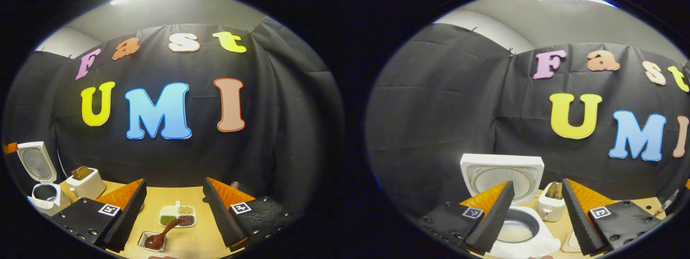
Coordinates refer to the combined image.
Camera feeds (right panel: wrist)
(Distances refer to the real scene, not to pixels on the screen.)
Measured point to point, point 456,123 and point 570,173 are 36.0 in apart.
Measured point to point, point 502,106 and point 547,88 are 17.6 in apart.
Measured point to point, point 481,206 and point 553,67 are 40.6 in apart.
Point 502,106 sits 41.9 in from the camera.
The depth at point 456,123 is 31.7 in.
